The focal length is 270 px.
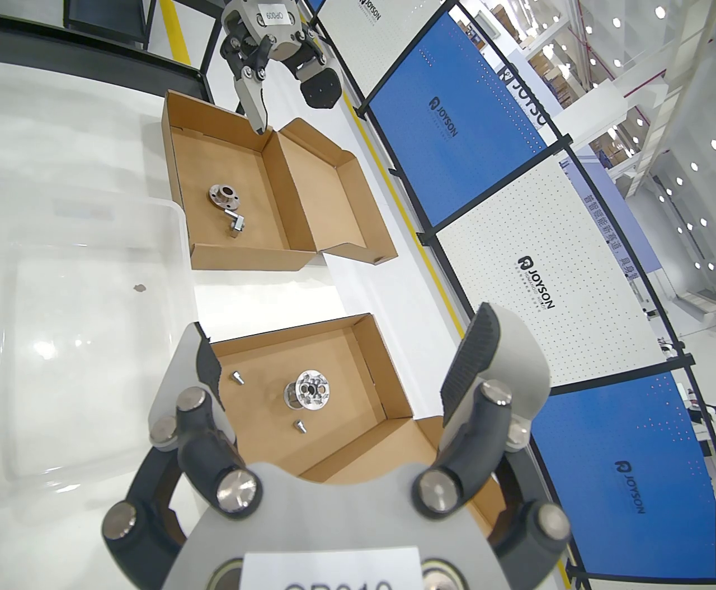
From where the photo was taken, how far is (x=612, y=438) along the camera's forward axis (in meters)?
1.527

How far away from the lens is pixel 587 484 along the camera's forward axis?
1.597 metres

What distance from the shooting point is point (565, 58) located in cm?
256.3

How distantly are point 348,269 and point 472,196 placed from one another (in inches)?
45.52

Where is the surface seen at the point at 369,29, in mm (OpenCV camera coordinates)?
(172, -2454, 2292)

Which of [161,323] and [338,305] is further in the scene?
[338,305]

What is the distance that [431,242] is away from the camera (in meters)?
2.189

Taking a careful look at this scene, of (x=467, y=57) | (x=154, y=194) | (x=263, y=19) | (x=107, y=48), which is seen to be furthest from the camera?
(x=467, y=57)

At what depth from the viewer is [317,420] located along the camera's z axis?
16.96 inches

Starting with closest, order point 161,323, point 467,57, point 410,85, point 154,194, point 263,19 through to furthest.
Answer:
point 263,19, point 161,323, point 154,194, point 467,57, point 410,85

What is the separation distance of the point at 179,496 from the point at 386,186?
89.45 inches

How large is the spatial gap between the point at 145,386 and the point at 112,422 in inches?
1.83

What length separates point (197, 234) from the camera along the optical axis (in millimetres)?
425

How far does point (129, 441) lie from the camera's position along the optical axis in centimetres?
28.4

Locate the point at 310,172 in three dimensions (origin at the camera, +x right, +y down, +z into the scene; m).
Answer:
(-0.094, -0.276, 0.603)

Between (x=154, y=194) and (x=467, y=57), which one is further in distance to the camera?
(x=467, y=57)

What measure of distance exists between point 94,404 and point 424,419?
0.455 meters

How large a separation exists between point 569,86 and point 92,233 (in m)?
4.087

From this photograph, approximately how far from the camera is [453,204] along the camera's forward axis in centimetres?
203.8

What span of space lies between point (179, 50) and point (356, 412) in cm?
213.3

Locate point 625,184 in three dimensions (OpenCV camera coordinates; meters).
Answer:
(2.866, -1.160, 2.547)

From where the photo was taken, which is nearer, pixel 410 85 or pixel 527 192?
pixel 527 192

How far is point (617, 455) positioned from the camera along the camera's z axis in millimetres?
1507
